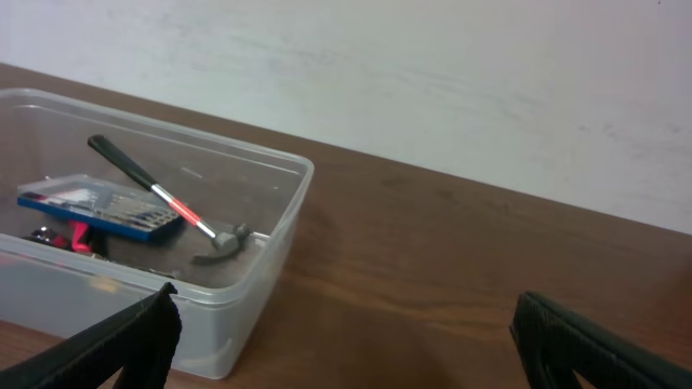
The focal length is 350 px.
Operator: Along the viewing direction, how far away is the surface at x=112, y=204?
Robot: Maybe 34.3 centimetres.
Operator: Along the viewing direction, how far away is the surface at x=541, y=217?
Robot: Maybe 53.4 centimetres.
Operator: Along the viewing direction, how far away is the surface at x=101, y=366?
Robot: Maybe 6.7 centimetres.
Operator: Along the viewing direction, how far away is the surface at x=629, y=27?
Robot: Maybe 46.1 centimetres.
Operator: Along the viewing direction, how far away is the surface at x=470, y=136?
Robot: Maybe 55.9 centimetres.
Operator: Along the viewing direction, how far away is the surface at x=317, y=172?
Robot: Maybe 52.3 centimetres.
